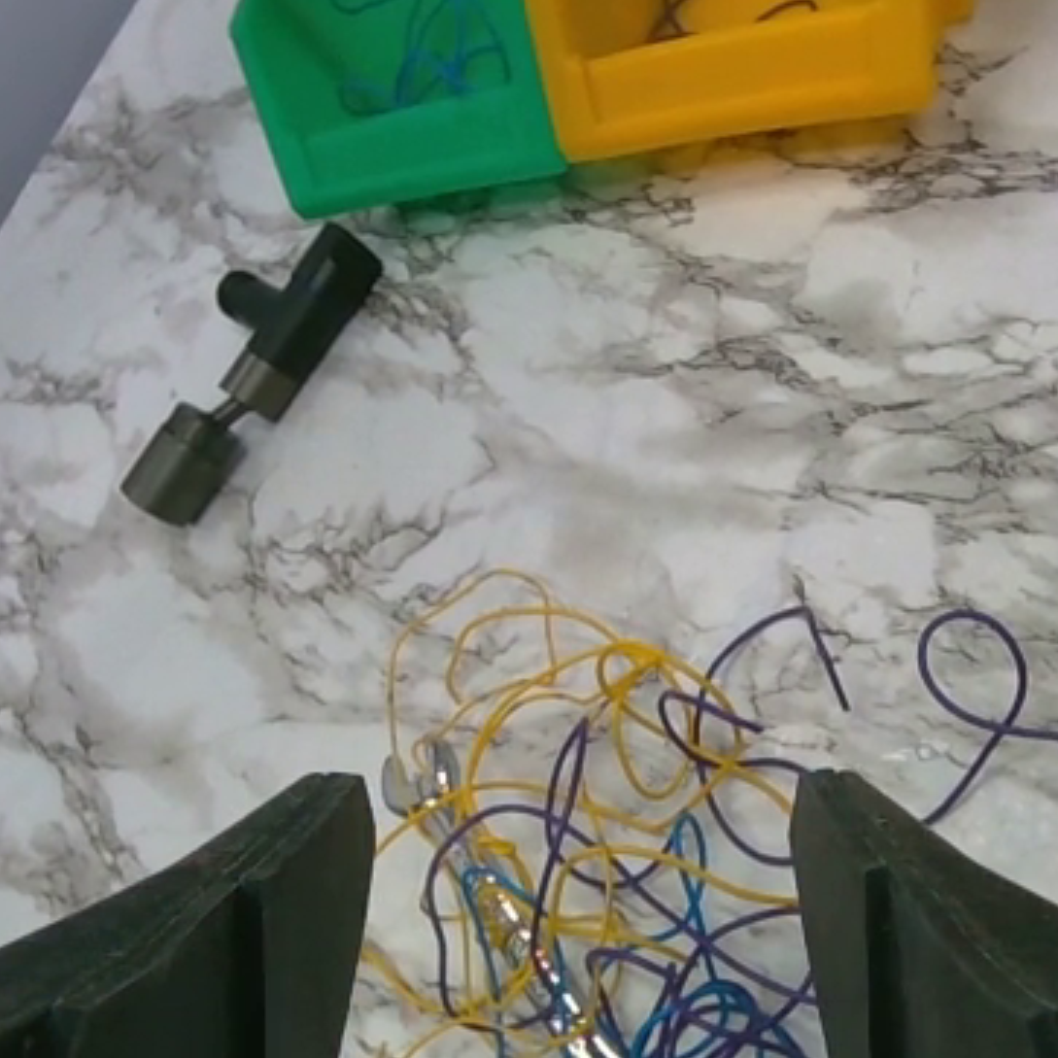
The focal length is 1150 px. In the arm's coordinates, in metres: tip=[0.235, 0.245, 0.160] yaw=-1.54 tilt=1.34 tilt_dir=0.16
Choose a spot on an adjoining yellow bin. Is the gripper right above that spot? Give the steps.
Adjoining yellow bin: pixel (706, 53)
Where the gripper would land: (886, 969)
Gap right in the image ~ -0.010 m
Gap up in the image ~ 0.253 m
Image right, in the arm's axes = (cos(yaw), sin(yaw)) = (cos(-1.54), sin(-1.54)) = (0.031, -1.000)
Image up, in the arm's axes = (-sin(yaw), cos(yaw)) = (1.000, 0.031)
Move = gap right * image right + gap up * image up = -0.010 * (0.031, -1.000) + 0.253 * (1.000, 0.031) = (0.253, 0.018) m
Goal = tip + move = (0.235, 0.245) + (0.253, 0.018) = (0.488, 0.263) m
Length of the move = sqrt(0.253**2 + 0.018**2) = 0.254 m
Lined up (within 0.02 m)? 0.254 >= 0.02, so no
